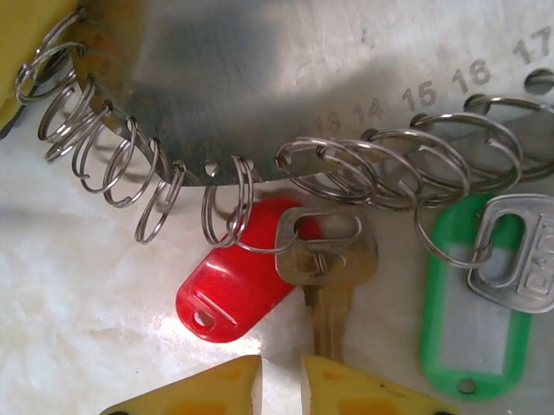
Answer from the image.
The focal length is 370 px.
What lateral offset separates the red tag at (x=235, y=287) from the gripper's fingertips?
Probably 1.2 cm left.
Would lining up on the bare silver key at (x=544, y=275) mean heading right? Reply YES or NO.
YES.
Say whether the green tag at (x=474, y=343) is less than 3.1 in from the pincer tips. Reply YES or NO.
YES.
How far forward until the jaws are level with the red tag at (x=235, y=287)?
1.2 cm forward.
